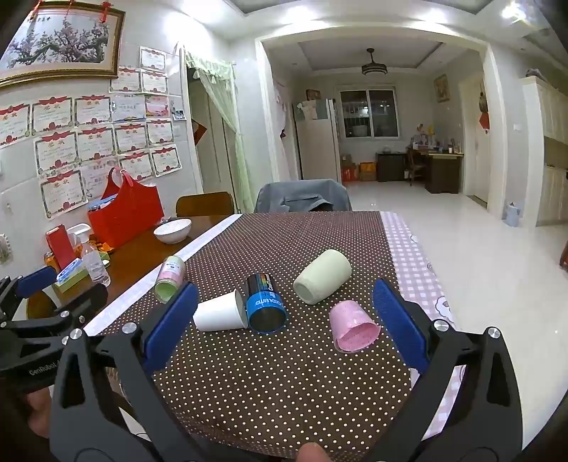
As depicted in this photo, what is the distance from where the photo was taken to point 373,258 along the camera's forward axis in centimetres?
51.3

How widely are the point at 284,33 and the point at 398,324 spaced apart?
291.3 centimetres

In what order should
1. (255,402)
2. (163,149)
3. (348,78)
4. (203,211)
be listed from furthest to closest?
(348,78) → (163,149) → (203,211) → (255,402)

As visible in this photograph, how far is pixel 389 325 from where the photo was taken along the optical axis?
8.8 centimetres

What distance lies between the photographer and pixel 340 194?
1.086 metres

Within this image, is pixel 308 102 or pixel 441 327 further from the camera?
pixel 308 102

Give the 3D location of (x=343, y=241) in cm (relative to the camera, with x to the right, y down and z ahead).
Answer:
(17.3, 6.3, 62.8)

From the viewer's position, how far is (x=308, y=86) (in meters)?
4.315

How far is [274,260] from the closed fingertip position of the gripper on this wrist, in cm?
45.7

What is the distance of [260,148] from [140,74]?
1639mm

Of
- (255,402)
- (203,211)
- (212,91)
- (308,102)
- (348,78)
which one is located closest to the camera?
(255,402)

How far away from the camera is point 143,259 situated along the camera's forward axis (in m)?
0.666

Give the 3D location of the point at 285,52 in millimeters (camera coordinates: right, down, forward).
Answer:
(22, -2698, 2770)

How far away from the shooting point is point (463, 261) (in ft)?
4.674

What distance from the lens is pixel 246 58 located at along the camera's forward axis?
6.946 feet

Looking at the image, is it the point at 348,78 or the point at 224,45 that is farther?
the point at 348,78

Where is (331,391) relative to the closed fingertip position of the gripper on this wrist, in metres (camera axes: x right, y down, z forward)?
(0.060, 0.190, 0.091)

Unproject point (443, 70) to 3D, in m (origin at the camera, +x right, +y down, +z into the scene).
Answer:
(3.075, -2.876, 2.612)

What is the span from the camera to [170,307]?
83 mm

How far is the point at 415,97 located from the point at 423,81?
0.500 m

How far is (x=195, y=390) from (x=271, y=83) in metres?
2.892

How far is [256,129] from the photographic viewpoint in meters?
2.398

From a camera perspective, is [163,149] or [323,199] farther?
[163,149]

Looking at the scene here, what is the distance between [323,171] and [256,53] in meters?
2.406

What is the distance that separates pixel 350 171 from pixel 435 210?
2391mm

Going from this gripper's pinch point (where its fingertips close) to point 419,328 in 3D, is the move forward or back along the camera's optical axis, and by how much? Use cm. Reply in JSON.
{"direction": "back", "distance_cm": 6.3}

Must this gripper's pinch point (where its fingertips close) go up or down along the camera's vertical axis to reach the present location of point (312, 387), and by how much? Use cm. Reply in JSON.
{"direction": "down", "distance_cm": 19.0}
